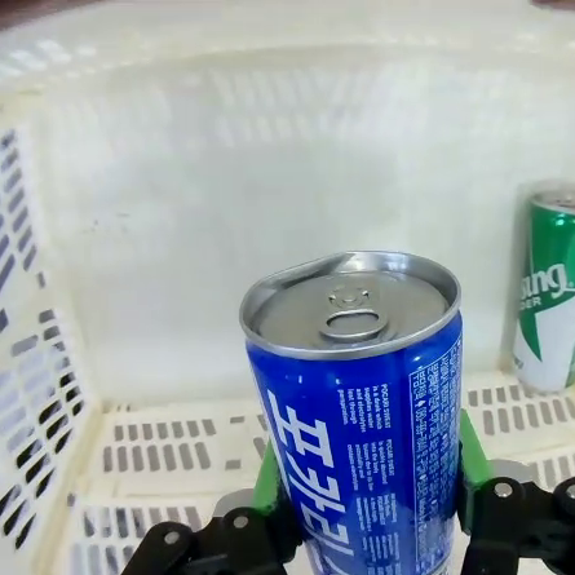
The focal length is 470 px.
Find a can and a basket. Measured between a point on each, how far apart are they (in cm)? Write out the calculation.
Can: pixel (353, 332), depth ≈ 9.4 cm
Basket: pixel (141, 158), depth ≈ 25.0 cm
Difference across the image ≈ 15.9 cm
Depth difference = 25.0 - 9.4 = 15.6 cm
Total distance = √(difference across the image² + depth difference²) = √(15.9² + 15.6²) = 22.3 cm
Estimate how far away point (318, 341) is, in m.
0.094
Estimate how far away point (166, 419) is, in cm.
31.4
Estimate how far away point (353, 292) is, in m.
0.109
